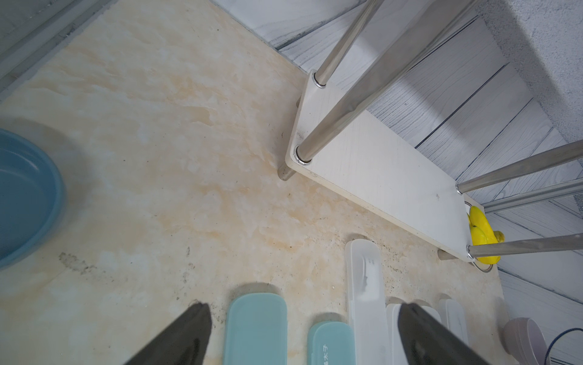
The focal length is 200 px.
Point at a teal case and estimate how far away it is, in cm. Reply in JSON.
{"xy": [256, 332], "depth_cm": 24.4}
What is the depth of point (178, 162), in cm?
26.5
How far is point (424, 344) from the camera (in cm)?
7.2
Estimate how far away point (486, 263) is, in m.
0.564
